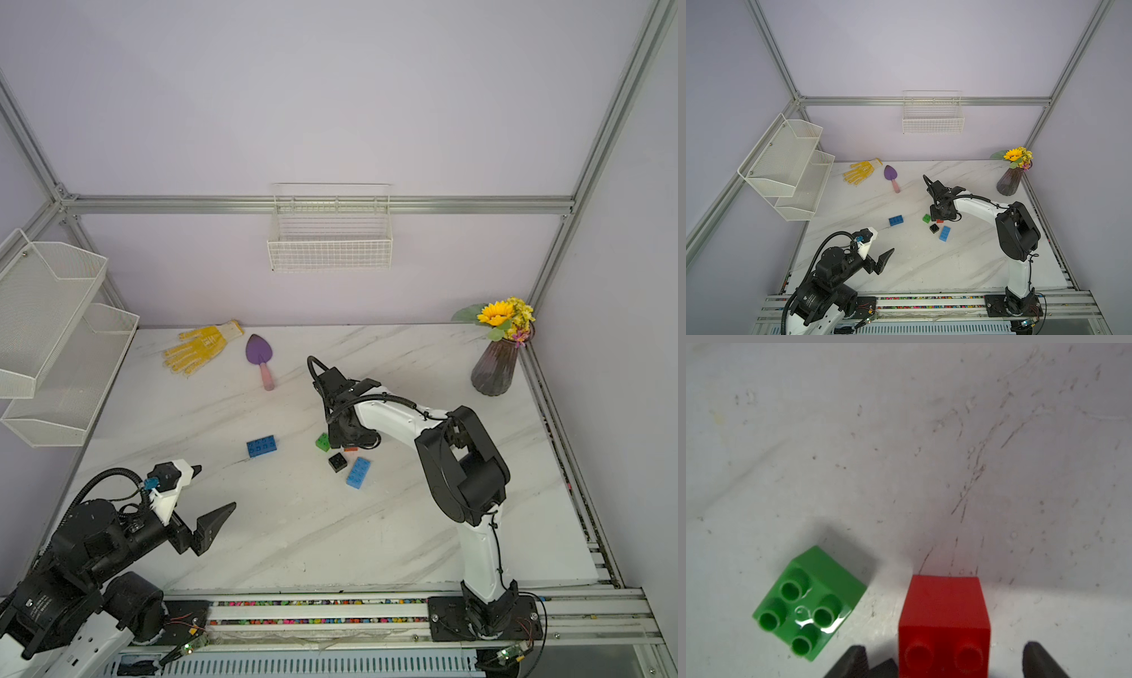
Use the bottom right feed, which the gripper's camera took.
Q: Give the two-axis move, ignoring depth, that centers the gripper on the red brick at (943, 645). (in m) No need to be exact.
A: Left by 0.00 m, up by 0.01 m.
